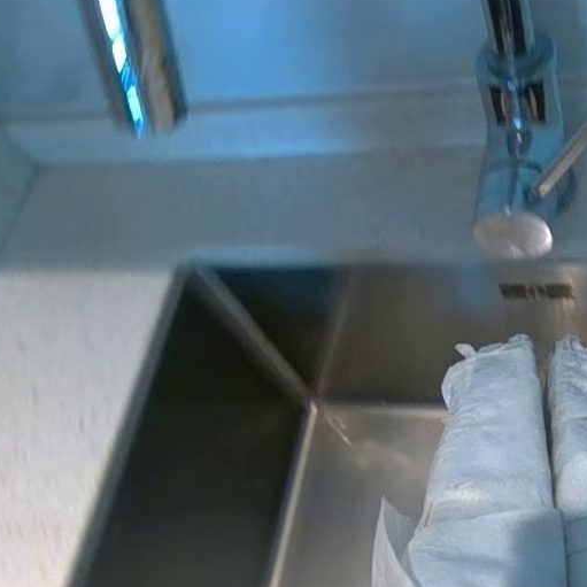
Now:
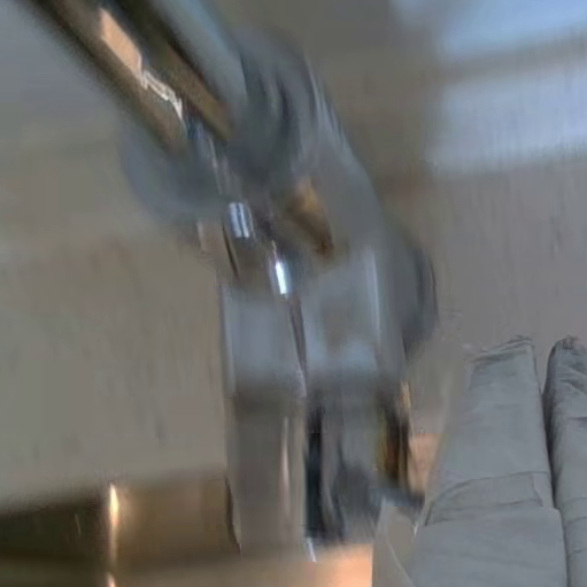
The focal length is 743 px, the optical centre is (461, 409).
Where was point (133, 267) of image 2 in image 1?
[425, 159]
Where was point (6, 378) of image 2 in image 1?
[349, 199]
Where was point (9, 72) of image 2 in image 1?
[409, 51]
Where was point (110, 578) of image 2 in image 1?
[313, 403]
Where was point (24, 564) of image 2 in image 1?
[287, 352]
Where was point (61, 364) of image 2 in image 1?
[377, 197]
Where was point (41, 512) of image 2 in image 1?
[342, 272]
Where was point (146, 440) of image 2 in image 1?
[411, 235]
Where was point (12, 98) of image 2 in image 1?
[403, 64]
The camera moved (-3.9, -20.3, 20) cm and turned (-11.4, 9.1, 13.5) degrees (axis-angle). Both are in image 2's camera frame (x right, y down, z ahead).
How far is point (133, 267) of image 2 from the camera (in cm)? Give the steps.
In image 1: (425, 159)
Lens distortion: small
With the camera's turn undone = (425, 159) rotated by (11.4, -9.1, -13.5) degrees = (212, 4)
Parallax in y = 4 − 267 = -263 px
Pixels from centre = 4 − 409 = -405 px
Depth = (focal length × move down − pixels from centre × move ahead) ÷ parallax = (743 × (-20.3) − (-405) × 20) ÷ (-263) = (-15082.9 − (-8100)) ÷ (-263) = -6982.9 ÷ (-263) = 26.6 cm
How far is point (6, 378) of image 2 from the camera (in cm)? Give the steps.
In image 1: (349, 199)
Lens distortion: small
With the camera's turn undone = (349, 199) rotated by (11.4, -9.1, -13.5) degrees = (139, 67)
Parallax in y = 67 − 378 = -311 px
Pixels from centre = 67 − 409 = -342 px
Depth = (focal length × move down − pixels from centre × move ahead) ÷ parallax = (743 × (-20.3) − (-342) × 20) ÷ (-311) = (-15082.9 − (-6840)) ÷ (-311) = -8242.9 ÷ (-311) = 26.5 cm
